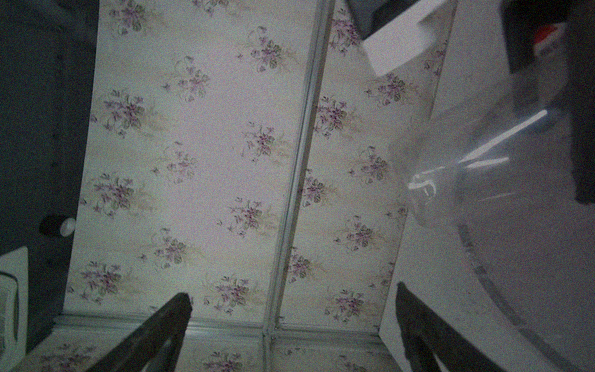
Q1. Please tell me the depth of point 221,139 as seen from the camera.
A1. It's about 60.0 cm away.

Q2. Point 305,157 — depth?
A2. It's about 63.8 cm away.

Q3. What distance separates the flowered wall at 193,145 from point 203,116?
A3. Best guess: 8.2 cm.

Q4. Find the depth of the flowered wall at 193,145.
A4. 59.1 cm or so.

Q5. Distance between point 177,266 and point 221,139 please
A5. Just about 36.9 cm.

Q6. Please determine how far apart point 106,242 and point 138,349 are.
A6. It's about 69.8 cm.

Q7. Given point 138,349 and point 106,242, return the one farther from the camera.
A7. Point 106,242, by depth.

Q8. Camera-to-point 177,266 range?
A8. The depth is 61.1 cm.

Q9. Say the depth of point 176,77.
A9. Estimated at 56.7 cm.

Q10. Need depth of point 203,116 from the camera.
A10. Roughly 58.7 cm from the viewpoint.

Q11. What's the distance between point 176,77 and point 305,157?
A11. I get 40.9 cm.

